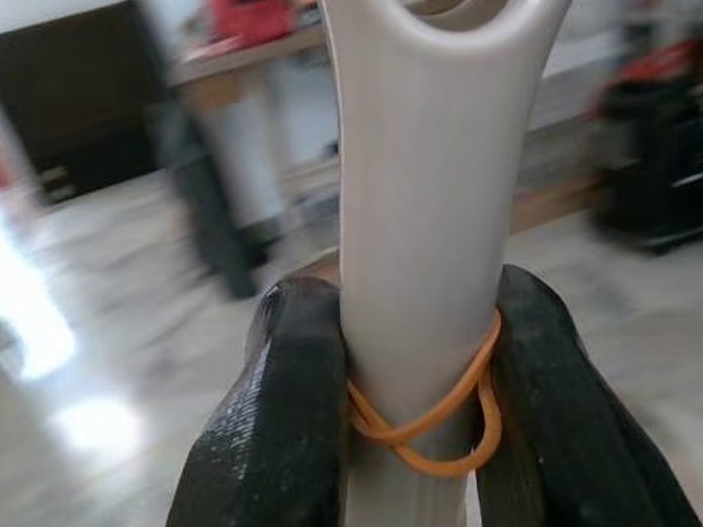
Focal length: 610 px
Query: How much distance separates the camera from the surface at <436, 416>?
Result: 7.4 cm
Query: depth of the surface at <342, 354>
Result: 7.5 cm
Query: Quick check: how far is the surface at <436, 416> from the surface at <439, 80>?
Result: 3.9 cm
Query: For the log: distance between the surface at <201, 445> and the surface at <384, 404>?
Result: 2.2 cm
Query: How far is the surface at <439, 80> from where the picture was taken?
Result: 6.1 cm
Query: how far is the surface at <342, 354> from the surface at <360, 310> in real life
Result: 0.6 cm
